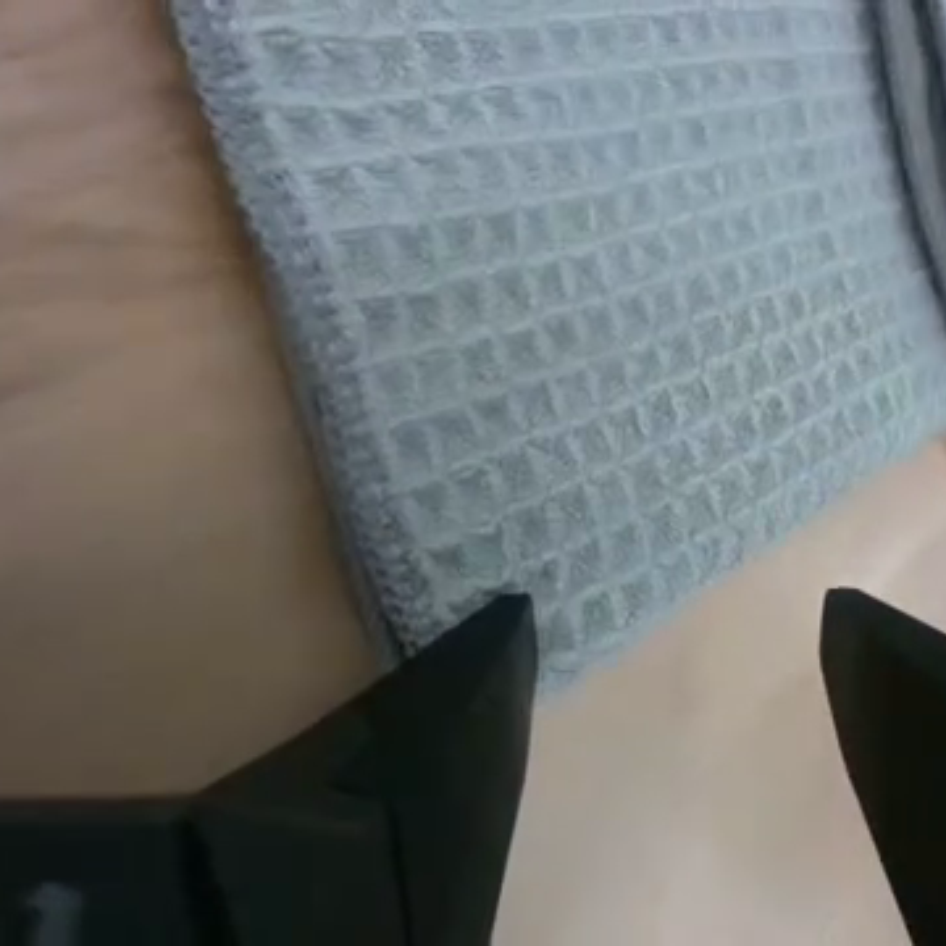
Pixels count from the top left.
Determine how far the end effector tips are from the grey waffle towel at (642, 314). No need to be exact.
About 4 cm.
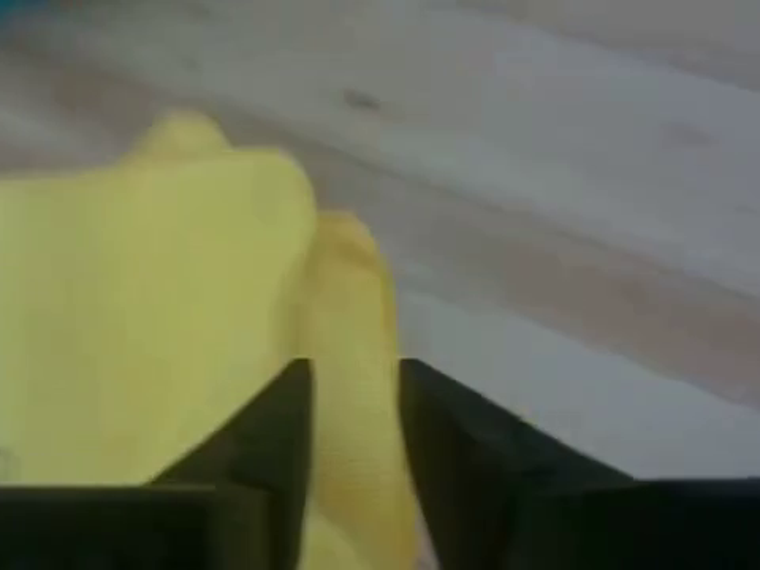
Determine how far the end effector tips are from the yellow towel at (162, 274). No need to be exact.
About 8 cm.
